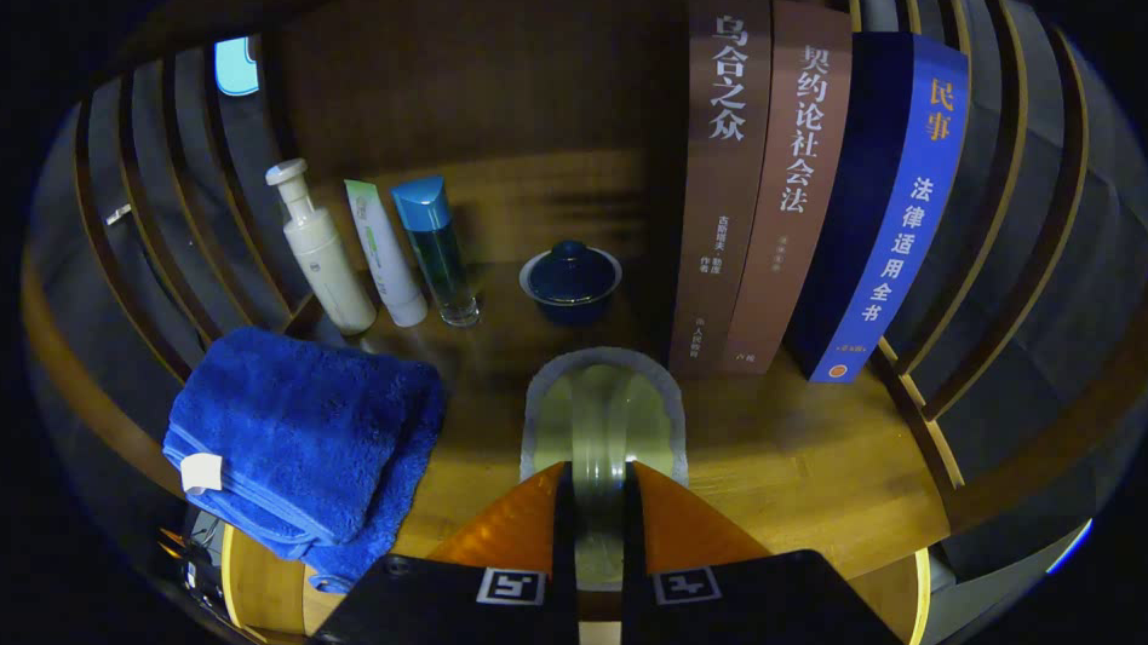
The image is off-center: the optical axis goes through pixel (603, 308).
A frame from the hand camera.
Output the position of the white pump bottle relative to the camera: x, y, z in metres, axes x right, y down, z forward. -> [-0.223, -0.056, 0.254]
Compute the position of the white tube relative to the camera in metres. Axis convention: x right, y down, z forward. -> [-0.168, -0.047, 0.272]
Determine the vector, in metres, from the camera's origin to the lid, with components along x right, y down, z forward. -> [-0.022, -0.023, 0.286]
